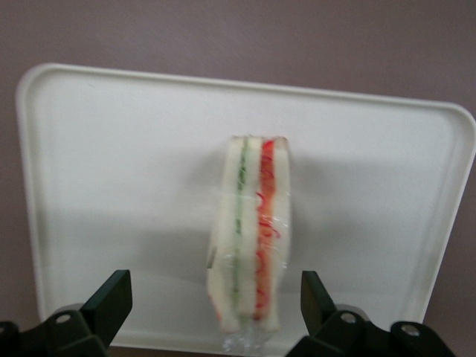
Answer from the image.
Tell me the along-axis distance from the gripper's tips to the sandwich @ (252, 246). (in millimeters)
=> 25
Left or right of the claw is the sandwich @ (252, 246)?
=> right
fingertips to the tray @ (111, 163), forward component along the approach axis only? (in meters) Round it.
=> 0.10
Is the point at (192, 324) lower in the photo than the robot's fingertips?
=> yes
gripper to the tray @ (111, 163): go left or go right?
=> left
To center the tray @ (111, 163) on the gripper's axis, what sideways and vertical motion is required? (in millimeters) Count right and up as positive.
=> [-100, 54]
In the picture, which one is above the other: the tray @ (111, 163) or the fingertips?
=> the tray @ (111, 163)
